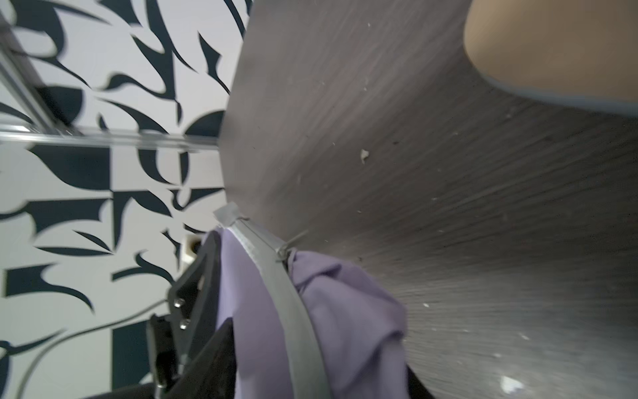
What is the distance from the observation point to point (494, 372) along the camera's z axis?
12.0cm

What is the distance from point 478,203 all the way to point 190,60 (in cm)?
59.4

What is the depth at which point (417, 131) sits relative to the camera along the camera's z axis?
0.147 meters

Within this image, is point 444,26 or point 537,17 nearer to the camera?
point 537,17

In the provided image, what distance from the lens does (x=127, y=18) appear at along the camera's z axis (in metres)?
0.403

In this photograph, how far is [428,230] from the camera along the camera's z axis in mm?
145

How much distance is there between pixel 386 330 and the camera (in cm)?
7.1

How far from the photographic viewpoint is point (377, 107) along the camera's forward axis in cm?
17.3

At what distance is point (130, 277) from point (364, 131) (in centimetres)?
66.1

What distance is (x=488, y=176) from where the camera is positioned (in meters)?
0.116

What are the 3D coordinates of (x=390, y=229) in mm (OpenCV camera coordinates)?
(64, 20, 171)

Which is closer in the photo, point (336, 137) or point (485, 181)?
point (485, 181)

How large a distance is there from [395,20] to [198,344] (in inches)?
9.78

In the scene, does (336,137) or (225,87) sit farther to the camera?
(225,87)

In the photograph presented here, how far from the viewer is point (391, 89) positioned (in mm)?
161

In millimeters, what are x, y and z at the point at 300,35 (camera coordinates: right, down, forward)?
(-8, -181, 260)

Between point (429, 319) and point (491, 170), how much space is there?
0.314 feet
